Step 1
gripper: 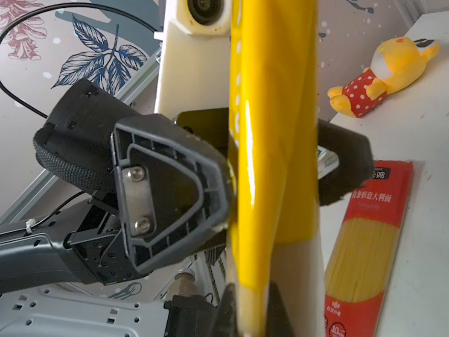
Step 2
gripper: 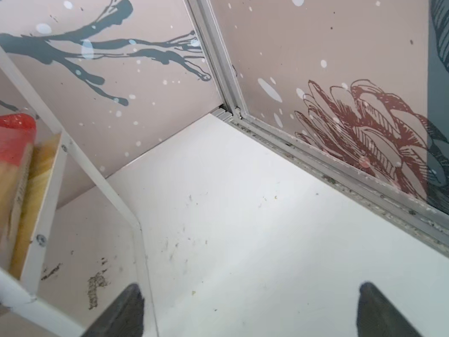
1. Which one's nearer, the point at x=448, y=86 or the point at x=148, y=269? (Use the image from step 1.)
The point at x=148, y=269
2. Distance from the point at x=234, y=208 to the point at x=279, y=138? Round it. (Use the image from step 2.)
9 inches
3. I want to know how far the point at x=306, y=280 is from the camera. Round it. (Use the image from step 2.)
11 inches
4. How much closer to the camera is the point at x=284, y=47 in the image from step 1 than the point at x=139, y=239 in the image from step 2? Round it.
13 inches
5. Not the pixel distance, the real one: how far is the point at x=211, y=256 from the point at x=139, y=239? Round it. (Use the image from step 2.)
5 inches
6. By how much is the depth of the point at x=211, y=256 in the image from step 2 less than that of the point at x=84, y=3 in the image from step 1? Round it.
7 inches
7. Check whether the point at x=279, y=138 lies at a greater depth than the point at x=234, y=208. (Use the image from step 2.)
Yes
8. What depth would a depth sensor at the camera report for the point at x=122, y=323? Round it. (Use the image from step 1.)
15 inches
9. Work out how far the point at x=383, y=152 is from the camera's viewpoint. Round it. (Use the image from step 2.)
14 inches
